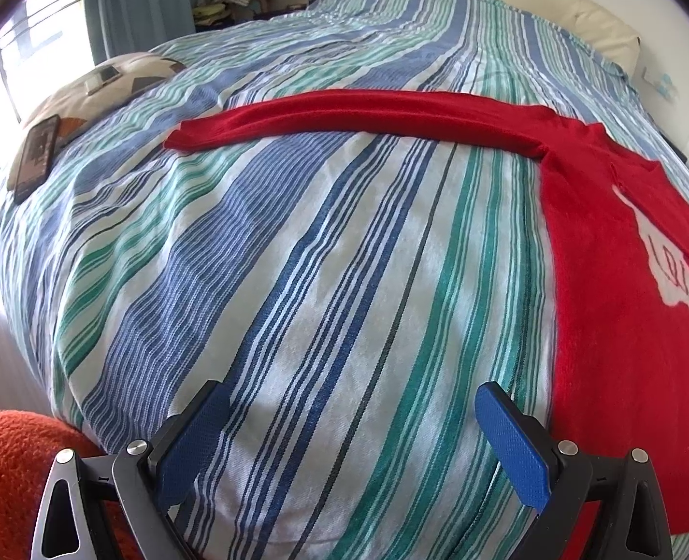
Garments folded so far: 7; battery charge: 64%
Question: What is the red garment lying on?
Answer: It is lying on a bed with a striped cover.

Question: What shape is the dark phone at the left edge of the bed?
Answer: It is a flat rectangle.

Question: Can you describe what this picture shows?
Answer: A red long-sleeved garment is spread out on a bed with a blue, green and white striped cover, with a dark phone near the left edge and two black gripper fingers with blue pads in front.

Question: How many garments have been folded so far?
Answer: So far, 7 garments have been folded.

Question: Could you estimate how far the point at <507, 446> is from the camera?
Answer: 0.073 meters

Question: Which is farther from the spot the photo was taken from, the point at <370, 172> or the point at <136, 267>?
Answer: The point at <370, 172>

